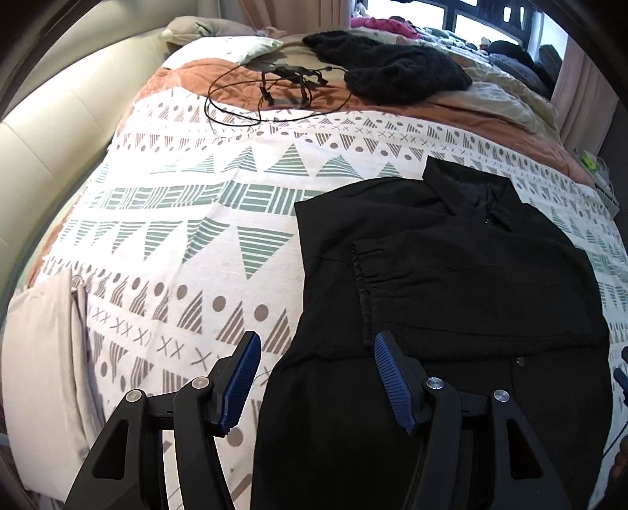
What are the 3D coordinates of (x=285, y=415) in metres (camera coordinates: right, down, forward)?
(-0.023, 0.108, 0.158)

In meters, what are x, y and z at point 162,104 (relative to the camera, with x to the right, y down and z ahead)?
(-0.367, -0.402, 0.383)

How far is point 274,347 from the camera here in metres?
0.204

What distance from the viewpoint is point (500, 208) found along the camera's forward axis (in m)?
0.281

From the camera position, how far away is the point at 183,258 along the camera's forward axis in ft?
0.815

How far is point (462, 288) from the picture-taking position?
0.206 m

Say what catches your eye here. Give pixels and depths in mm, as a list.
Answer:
- black jacket (451, 283): 210 mm
- bedspread (188, 220): 283 mm

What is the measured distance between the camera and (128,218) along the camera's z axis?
0.990ft

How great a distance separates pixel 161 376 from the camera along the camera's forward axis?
174mm

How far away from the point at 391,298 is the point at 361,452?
0.437ft

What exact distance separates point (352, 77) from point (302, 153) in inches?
13.09

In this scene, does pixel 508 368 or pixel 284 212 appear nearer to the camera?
pixel 508 368

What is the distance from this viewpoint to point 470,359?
7.04 inches

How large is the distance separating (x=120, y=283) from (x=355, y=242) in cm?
29.3

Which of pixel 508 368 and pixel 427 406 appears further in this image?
pixel 508 368

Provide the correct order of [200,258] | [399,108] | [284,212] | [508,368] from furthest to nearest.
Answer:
[399,108] > [284,212] > [200,258] > [508,368]

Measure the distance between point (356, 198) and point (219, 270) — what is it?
7.30 inches

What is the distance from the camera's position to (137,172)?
363 millimetres
